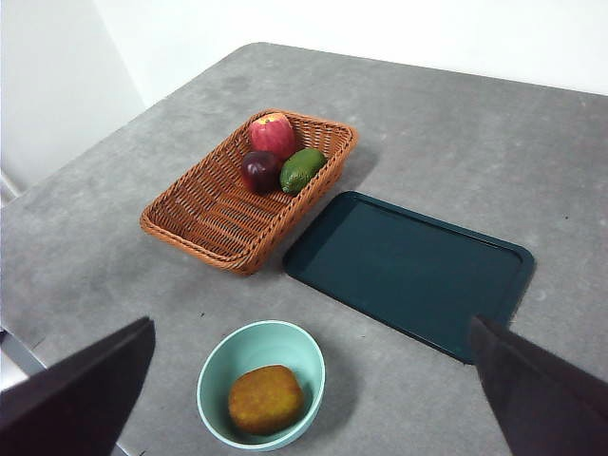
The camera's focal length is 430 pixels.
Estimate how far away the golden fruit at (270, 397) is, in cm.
39.0
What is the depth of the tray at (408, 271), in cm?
52.7
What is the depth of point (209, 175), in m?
0.633
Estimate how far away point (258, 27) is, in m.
1.011
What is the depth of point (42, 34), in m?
1.163
